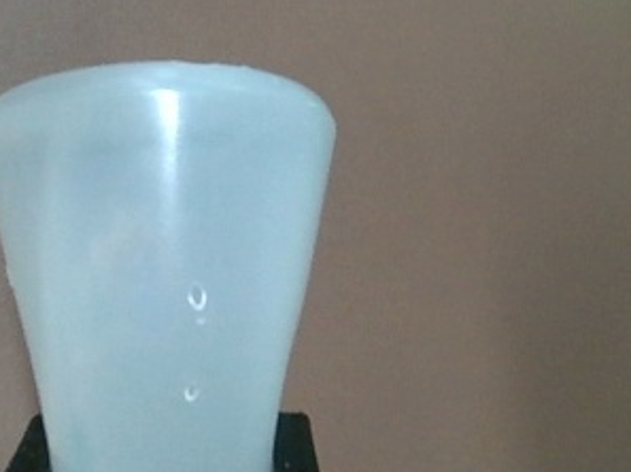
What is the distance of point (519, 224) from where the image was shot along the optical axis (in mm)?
435

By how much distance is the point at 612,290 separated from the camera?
462 millimetres

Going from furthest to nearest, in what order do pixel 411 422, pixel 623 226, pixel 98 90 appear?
pixel 623 226
pixel 411 422
pixel 98 90

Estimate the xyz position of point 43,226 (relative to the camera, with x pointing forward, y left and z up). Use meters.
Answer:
(0.131, 0.045, 0.002)

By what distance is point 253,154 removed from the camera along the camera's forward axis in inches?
5.19

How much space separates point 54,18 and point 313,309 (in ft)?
0.56

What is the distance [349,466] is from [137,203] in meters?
0.28

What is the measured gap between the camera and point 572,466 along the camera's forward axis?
0.44 meters

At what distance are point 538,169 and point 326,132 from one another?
320 mm

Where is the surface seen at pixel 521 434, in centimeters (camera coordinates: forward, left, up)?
(42.3, -9.8, -9.5)

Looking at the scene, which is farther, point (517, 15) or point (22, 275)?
point (517, 15)

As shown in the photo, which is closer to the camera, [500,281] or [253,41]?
[253,41]

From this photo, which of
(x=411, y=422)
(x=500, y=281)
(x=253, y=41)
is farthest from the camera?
(x=500, y=281)

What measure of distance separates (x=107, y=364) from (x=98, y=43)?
234 mm

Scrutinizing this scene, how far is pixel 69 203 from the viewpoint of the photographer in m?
0.13

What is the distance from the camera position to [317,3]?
1.270 ft

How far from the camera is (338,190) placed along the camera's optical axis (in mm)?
385

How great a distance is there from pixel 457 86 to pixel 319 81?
0.263 ft

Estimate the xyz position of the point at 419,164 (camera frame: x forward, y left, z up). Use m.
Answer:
(0.408, -0.050, 0.036)

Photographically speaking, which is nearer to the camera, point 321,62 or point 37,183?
point 37,183

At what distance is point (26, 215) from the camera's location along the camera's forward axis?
5.25 inches

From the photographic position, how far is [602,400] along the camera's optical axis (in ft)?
1.48

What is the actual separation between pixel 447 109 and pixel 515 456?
0.17m
